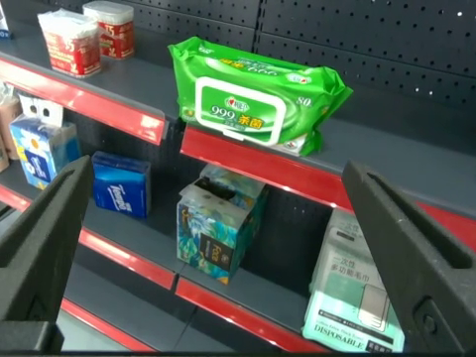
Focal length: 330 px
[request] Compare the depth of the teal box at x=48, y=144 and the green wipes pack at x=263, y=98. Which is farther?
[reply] The teal box
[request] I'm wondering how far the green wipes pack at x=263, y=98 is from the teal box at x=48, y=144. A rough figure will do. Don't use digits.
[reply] Six hundred twelve millimetres
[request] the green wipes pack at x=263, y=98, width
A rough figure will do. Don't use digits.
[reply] One hundred four millimetres
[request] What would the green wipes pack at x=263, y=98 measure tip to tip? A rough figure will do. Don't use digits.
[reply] One hundred ninety millimetres
